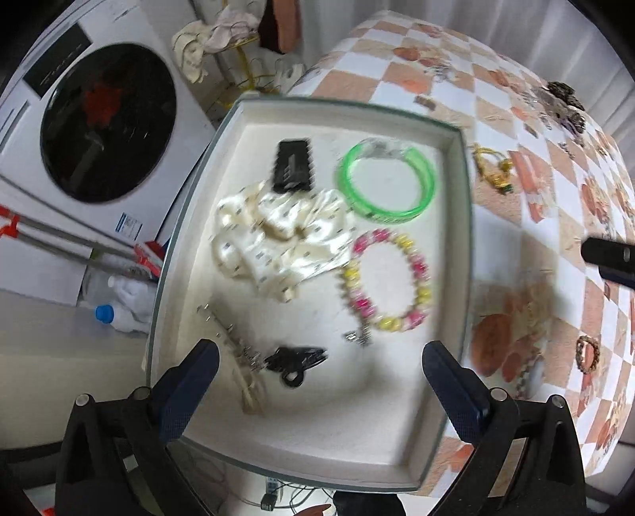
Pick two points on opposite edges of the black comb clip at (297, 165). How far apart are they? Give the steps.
Physical span ≈ 2.9 cm
Opposite edges: (273, 167), (311, 165)
Span in pixels = √((311 − 273)² + (167 − 165)²) = 38 px
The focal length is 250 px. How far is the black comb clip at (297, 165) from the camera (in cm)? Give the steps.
Depth = focal length × physical span / span in pixels = 250 × 2.9 / 38 = 19.1 cm
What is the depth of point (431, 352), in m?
0.10
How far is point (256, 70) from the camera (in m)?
0.79
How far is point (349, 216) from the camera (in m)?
0.17
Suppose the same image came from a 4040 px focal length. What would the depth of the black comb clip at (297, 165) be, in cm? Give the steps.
Depth = focal length × physical span / span in pixels = 4040 × 2.9 / 38 = 308.3 cm
